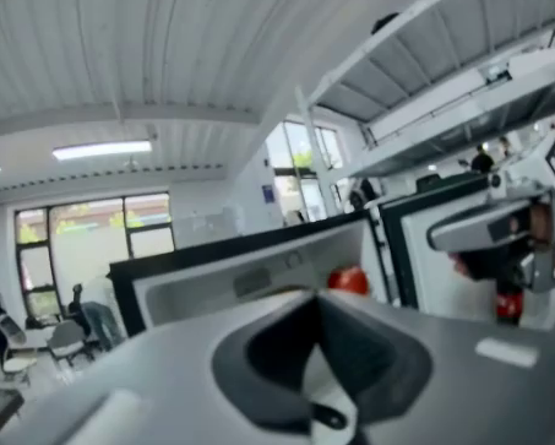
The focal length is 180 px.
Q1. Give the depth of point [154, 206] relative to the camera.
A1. Approximately 3.201 m.

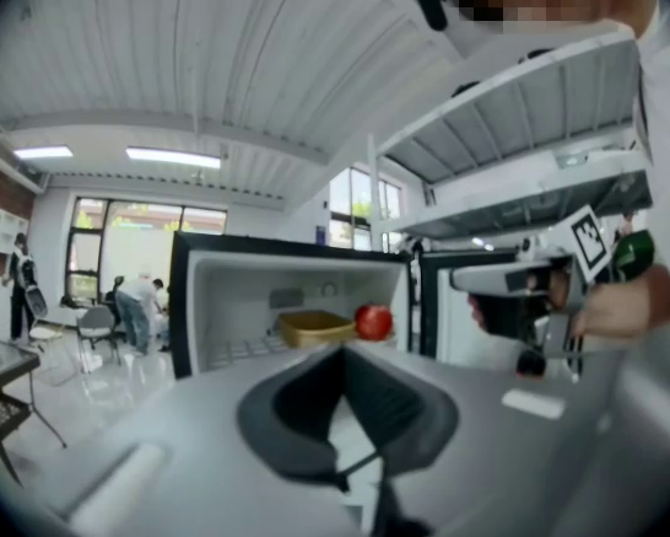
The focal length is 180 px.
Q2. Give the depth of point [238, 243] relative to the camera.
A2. Approximately 0.207 m.

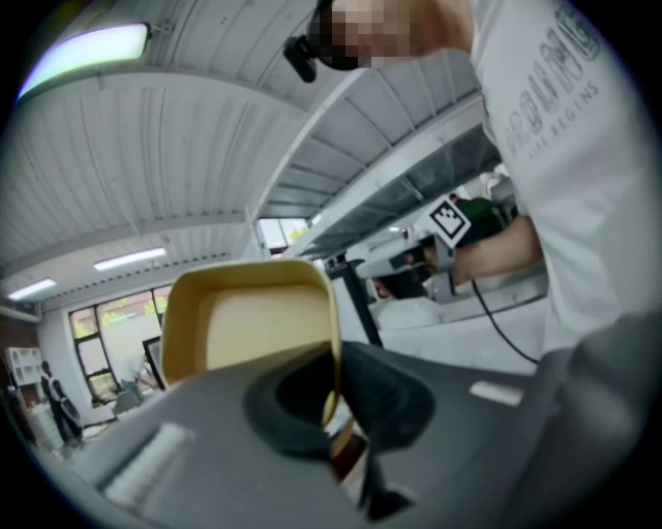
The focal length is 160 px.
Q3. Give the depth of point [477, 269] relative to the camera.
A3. Approximately 0.198 m.

